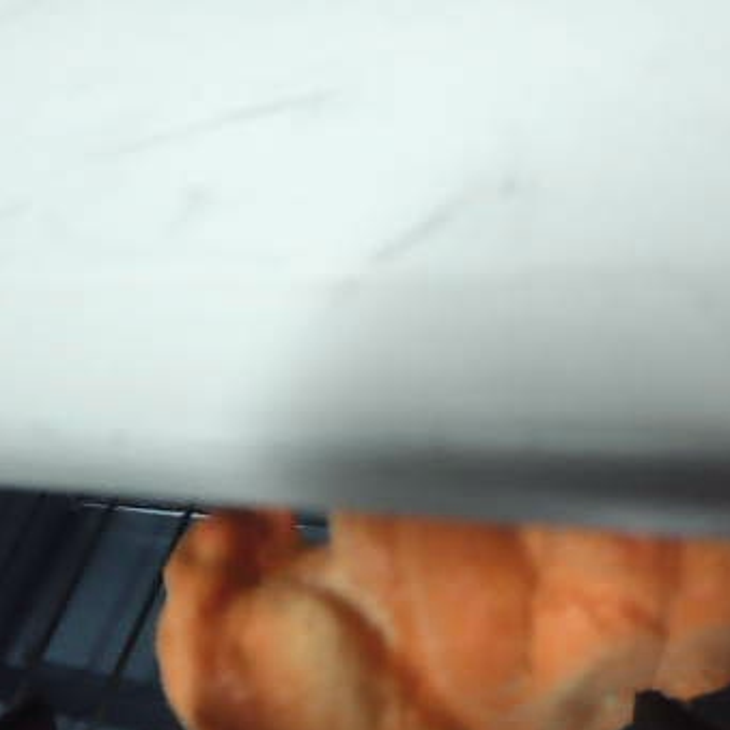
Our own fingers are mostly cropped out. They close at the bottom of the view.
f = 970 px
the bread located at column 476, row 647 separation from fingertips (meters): 0.024
